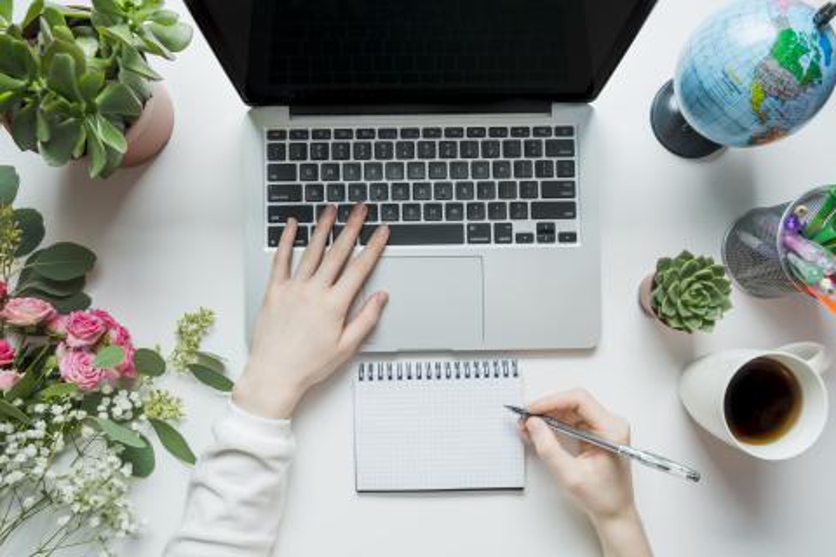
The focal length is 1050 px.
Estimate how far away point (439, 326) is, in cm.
90.4
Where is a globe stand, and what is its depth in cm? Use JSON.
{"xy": [676, 127], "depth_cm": 91.4}
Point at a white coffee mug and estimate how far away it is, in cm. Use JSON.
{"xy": [720, 376], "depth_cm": 85.1}
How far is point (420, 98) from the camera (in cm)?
89.2
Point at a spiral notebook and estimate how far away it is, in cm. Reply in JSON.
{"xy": [438, 425], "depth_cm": 90.9}
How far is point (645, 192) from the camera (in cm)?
92.9
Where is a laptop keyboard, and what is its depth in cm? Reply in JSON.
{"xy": [429, 181], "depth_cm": 90.2}
